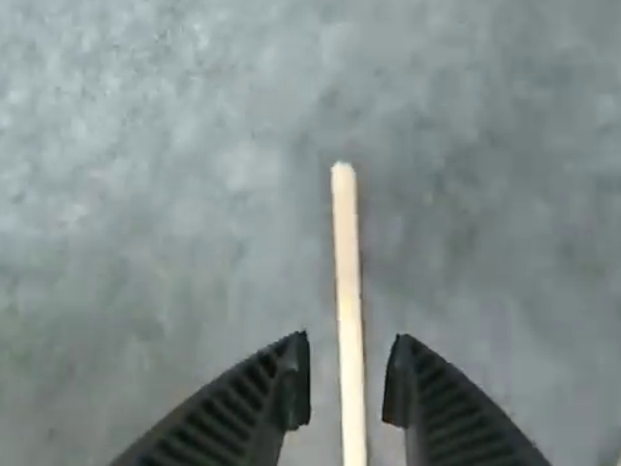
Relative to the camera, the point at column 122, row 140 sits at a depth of 175 mm.
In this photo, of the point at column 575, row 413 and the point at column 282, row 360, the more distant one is the point at column 575, row 413.
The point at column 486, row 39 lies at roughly 152 mm from the camera.
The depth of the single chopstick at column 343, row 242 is 156 mm.
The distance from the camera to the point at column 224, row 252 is 164 mm.
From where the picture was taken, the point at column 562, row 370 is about 140 mm away.
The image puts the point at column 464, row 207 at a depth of 149 mm.
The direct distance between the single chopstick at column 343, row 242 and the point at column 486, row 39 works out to 63 mm.
